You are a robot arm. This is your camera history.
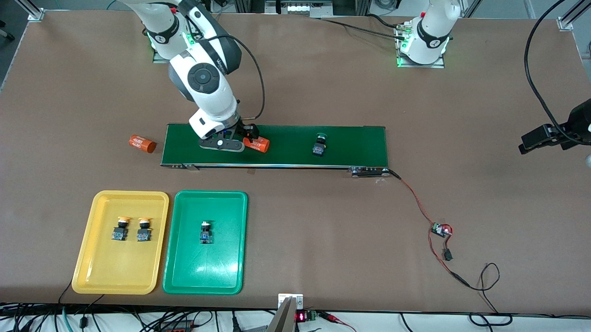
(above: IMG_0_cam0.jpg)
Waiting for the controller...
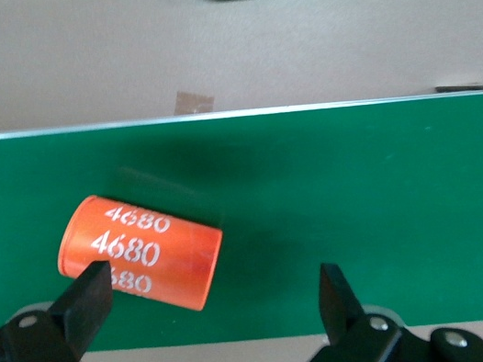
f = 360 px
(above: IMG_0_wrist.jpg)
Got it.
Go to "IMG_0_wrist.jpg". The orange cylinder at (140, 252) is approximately 5 centimeters in width.
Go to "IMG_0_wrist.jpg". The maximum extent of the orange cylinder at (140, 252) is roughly 8 centimeters.
